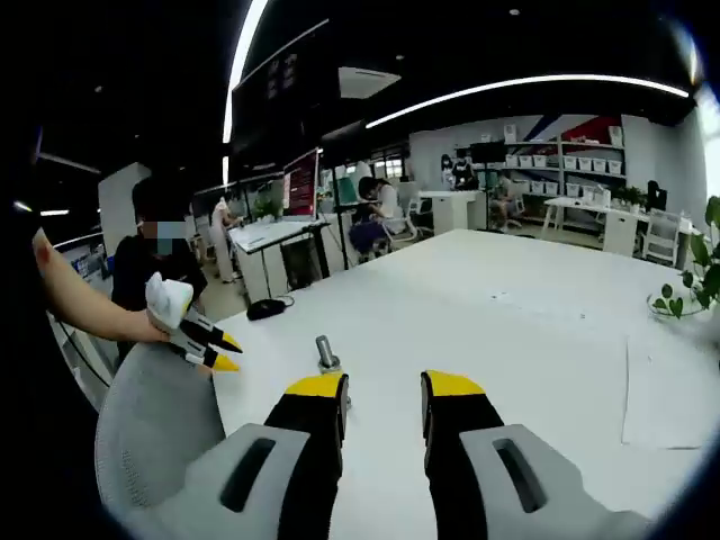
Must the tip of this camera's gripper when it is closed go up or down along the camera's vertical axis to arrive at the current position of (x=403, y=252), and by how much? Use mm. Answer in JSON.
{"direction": "up", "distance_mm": 124}

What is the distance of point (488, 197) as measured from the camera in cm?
410.0

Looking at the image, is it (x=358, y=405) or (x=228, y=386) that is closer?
(x=358, y=405)

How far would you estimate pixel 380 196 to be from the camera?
2.607 metres

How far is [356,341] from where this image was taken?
17.71 inches

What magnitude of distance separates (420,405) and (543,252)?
2.588 ft

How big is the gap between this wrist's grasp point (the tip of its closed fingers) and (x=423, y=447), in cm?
18.5

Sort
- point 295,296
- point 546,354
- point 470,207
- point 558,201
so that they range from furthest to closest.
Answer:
point 470,207, point 558,201, point 295,296, point 546,354

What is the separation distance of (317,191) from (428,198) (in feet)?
11.471

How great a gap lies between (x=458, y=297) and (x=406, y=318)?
0.149 metres

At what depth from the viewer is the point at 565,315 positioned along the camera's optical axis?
14.99 inches

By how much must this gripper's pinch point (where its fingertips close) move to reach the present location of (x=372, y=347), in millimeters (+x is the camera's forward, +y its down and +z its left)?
(296, 89, 12)

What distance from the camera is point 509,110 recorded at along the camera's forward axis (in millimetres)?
3803

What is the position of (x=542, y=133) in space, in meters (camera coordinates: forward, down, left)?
(3.642, -3.061, -3.805)

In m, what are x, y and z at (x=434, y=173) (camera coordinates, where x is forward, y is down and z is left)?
(5.237, -2.293, -1.470)

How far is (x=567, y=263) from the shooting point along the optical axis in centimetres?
61.1

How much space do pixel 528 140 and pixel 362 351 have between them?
19.339ft

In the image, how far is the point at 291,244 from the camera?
7.943 feet

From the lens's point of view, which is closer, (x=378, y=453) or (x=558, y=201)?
(x=378, y=453)

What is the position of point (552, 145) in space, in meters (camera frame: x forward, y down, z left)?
(3.578, -2.743, -3.976)

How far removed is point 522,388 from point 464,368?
10.3 centimetres

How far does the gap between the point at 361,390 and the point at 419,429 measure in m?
0.110

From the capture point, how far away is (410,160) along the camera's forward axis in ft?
18.128

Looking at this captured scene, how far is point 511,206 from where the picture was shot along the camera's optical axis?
13.627 ft

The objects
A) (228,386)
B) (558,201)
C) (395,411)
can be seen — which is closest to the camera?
(395,411)

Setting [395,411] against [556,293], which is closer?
[395,411]

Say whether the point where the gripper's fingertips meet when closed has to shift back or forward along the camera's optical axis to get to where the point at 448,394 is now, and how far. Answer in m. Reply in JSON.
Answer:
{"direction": "back", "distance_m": 0.050}
